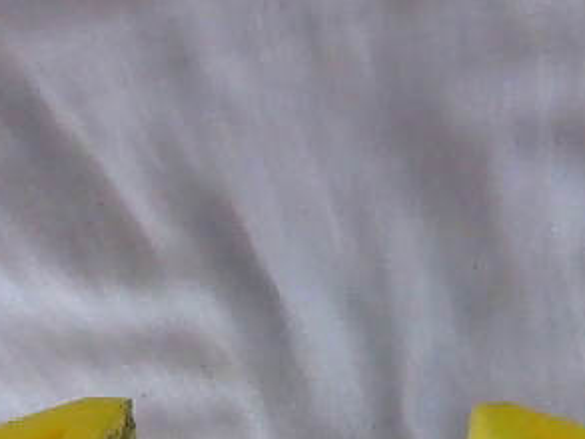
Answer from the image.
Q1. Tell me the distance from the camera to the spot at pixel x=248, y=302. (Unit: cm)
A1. 14.5 cm

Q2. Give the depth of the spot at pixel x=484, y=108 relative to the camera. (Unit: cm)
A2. 13.1 cm

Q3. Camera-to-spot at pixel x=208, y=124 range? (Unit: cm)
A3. 13.2 cm

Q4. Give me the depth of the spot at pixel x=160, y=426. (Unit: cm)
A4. 15.5 cm

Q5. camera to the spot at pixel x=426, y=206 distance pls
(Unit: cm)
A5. 13.8 cm

